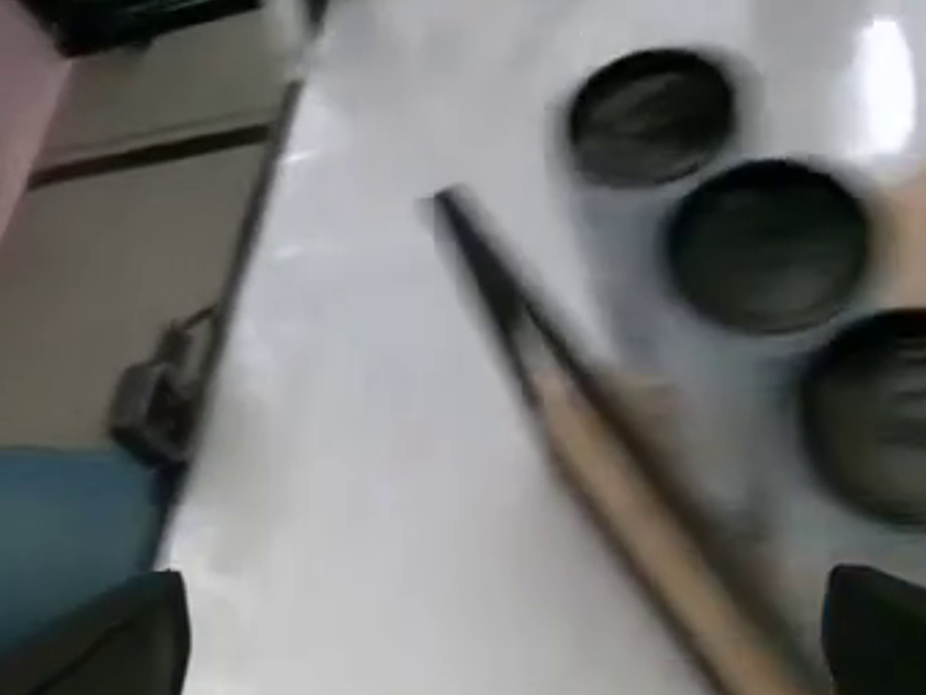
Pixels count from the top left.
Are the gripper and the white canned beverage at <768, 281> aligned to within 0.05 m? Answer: nope
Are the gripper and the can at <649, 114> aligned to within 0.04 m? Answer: nope
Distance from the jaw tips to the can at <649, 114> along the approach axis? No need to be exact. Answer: Around 0.17 m forward.
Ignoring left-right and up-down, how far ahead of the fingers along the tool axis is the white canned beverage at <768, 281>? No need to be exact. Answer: About 0.12 m.
